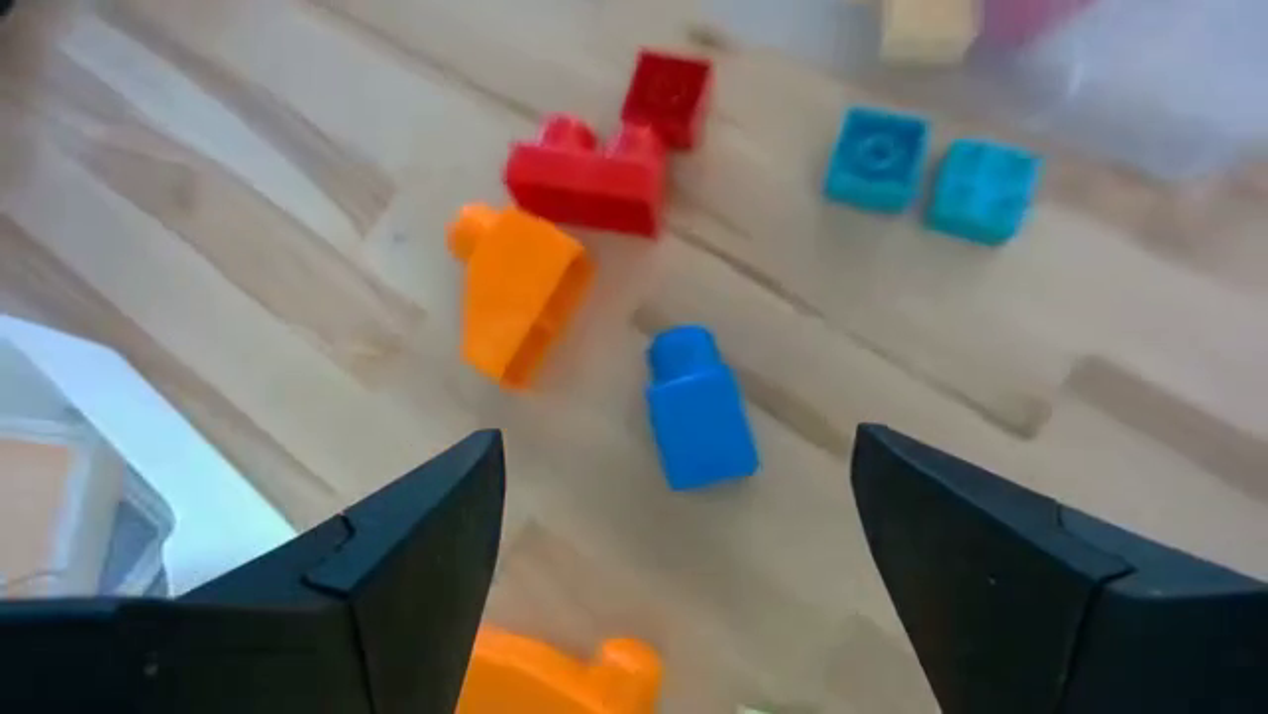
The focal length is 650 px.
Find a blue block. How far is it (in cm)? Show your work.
Position in the image: (698, 409)
Endpoints: (672, 328), (716, 483)
Size in the image = √((716 - 672)² + (483 - 328)²) = 161 px
True size ≈ 5.8 cm
Distance = focal length × true size / size in the image = 650 × 5.8 / 161 = 23.4 cm
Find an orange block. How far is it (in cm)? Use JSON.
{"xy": [520, 294], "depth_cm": 25.0}
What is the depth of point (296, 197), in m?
0.31
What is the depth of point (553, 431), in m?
0.27
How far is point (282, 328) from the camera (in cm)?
30.1
